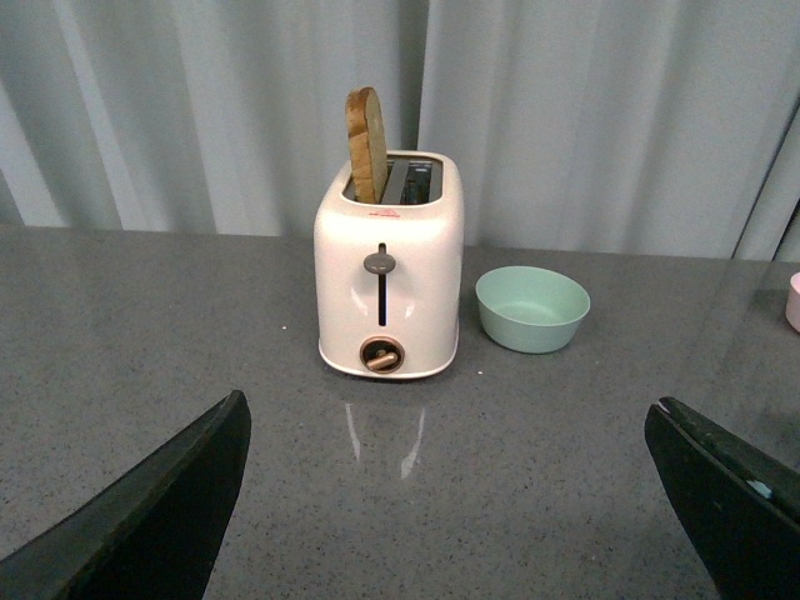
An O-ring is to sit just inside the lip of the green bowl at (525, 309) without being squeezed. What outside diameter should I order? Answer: About 0.119 metres.
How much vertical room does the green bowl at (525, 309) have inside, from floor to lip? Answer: About 0.042 metres.
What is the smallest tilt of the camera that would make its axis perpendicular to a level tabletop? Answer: About 59°.
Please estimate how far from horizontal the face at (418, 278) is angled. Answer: About 89°.
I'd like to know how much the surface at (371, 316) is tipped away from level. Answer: About 89°.
